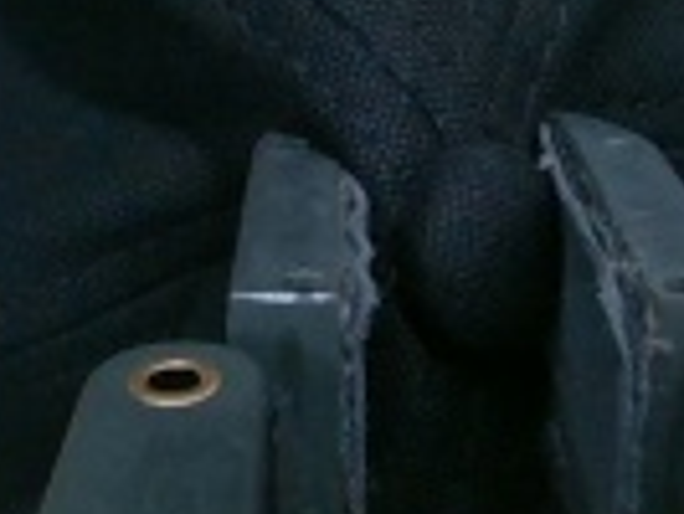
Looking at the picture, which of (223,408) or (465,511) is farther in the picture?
(465,511)

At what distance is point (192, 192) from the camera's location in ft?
0.38

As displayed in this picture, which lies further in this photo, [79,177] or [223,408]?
[79,177]

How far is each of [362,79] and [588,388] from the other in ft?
0.11

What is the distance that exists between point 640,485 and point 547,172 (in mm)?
30

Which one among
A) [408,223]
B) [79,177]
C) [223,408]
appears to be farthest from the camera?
[79,177]

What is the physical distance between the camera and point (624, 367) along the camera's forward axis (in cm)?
7.9

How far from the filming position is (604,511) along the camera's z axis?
0.09 m

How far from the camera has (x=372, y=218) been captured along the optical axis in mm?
98

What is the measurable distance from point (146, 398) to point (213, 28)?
0.05 meters

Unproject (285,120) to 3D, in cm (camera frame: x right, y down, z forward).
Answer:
(-0.5, -1.3, 10.6)

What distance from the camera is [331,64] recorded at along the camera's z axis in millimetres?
101

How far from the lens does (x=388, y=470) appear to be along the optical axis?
0.323ft

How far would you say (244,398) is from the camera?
7.1cm

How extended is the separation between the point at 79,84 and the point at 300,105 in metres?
0.03

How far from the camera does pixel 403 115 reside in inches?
3.96

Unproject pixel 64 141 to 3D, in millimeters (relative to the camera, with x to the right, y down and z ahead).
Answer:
(-31, -13, 123)

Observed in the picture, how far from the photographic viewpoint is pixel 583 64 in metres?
0.11

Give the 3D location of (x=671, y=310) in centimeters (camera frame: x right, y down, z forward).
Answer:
(2.2, 0.3, 7.5)

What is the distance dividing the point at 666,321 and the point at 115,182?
65 millimetres

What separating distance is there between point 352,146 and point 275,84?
1.0 cm

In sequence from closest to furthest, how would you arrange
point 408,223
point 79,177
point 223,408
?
1. point 223,408
2. point 408,223
3. point 79,177
